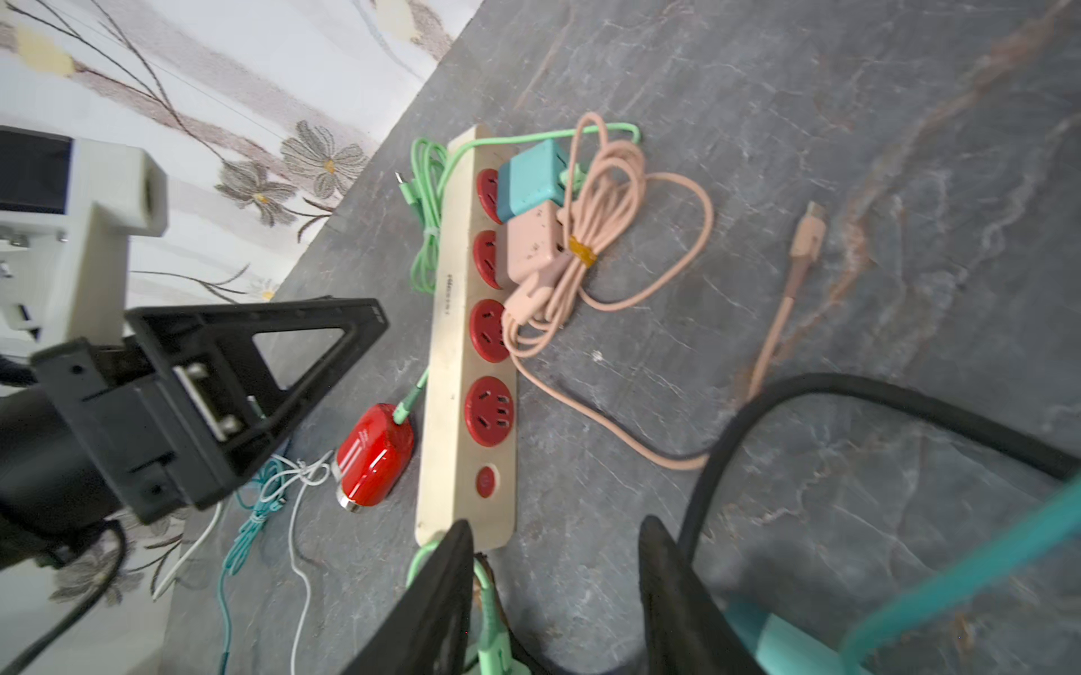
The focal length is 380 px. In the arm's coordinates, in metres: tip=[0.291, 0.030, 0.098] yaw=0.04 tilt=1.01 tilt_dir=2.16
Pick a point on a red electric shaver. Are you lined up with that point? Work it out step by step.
Red electric shaver: pixel (375, 456)
Going straight down, the gripper lands at: (683, 517)
Error right in the picture ≈ -0.213 m
Error up in the picture ≈ 0.026 m
Picture right, in the arm's axes = (cos(yaw), sin(yaw)) = (cos(0.04), sin(0.04)) = (0.999, 0.040)
Picture up, in the arm's axes = (-sin(yaw), cos(yaw)) = (-0.040, 0.999)
Move = error right × picture right + error up × picture up = -0.213 × (0.999, 0.040) + 0.026 × (-0.040, 0.999) = (-0.214, 0.017) m
Target = tip + move = (0.291, 0.030) + (-0.214, 0.017) = (0.077, 0.047) m
Length of the move = √((-0.214)² + 0.017²) = 0.215 m
Lined up (within 0.02 m)? 0.215 ≥ 0.02, so no
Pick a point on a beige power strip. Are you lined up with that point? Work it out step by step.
Beige power strip: pixel (462, 350)
Going straight down, the gripper lands at: (683, 517)
Error right in the picture ≈ -0.096 m
Error up in the picture ≈ 0.074 m
Picture right, in the arm's axes = (cos(yaw), sin(yaw)) = (cos(0.04), sin(0.04)) = (0.999, 0.040)
Picture up, in the arm's axes = (-sin(yaw), cos(yaw)) = (-0.040, 0.999)
Move = error right × picture right + error up × picture up = -0.096 × (0.999, 0.040) + 0.074 × (-0.040, 0.999) = (-0.099, 0.070) m
Target = tip + move = (0.291, 0.030) + (-0.099, 0.070) = (0.192, 0.100) m
Length of the move = √((-0.099)² + 0.070²) = 0.121 m
Lined up (within 0.02 m)? 0.121 ≥ 0.02, so no
